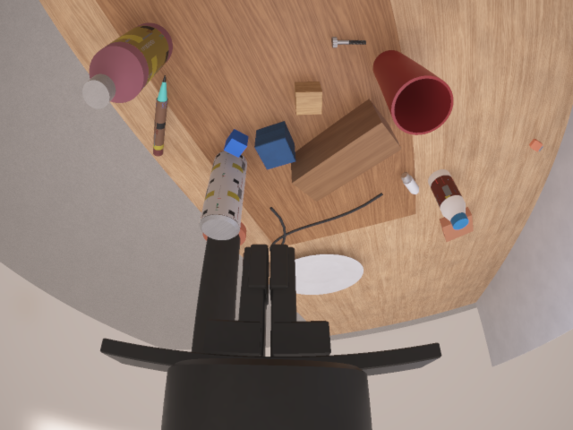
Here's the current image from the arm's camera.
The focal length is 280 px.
**Question:** the camera and the can @ (224, 197) more than 20 centimeters apart?
a) Yes b) No
**Answer:** a)

**Question:** From where the camera sits, does the bolt @ (346, 42) lie nearer than the block @ (344, 151)?
a) Yes b) No
**Answer:** a)

**Question:** I need to know if the cube @ (308, 98) is closer than 15 centimeters to the camera.
a) Yes b) No
**Answer:** b)

